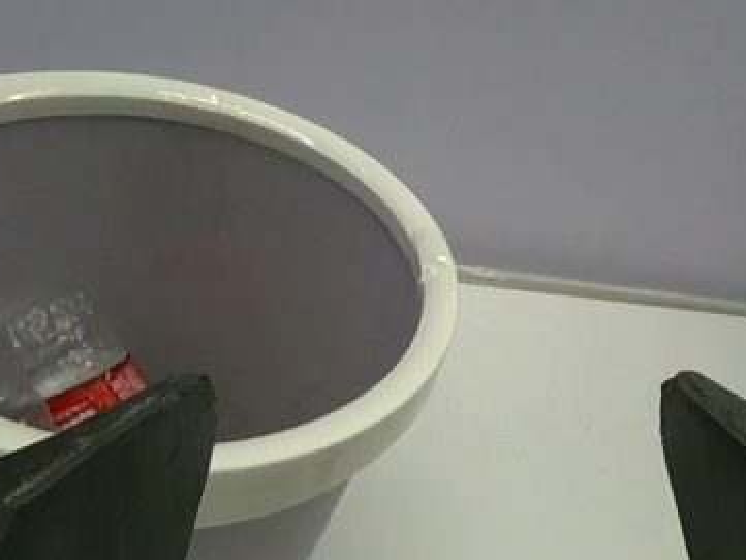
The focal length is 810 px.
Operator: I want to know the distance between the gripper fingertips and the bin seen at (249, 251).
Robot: I estimate 33.0 centimetres.
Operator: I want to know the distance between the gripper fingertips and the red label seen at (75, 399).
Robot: I estimate 32.2 centimetres.
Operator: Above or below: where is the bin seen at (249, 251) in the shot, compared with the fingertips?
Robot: In the shot, the bin seen at (249, 251) is above the fingertips.
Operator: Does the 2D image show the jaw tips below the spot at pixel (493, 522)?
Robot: No.
